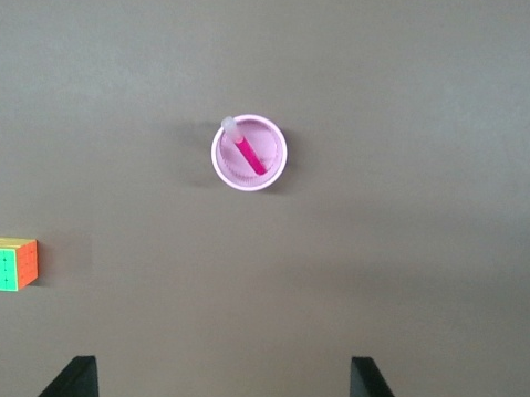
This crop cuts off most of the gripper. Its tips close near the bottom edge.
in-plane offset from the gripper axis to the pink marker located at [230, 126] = left: 0.6 in, up: 5.6 in
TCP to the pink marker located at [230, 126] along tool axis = 13.5 in
